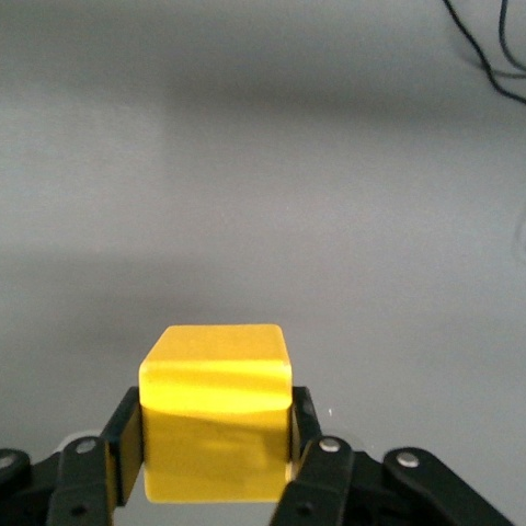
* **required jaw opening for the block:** 4.8 cm.
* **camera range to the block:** 13.6 cm.
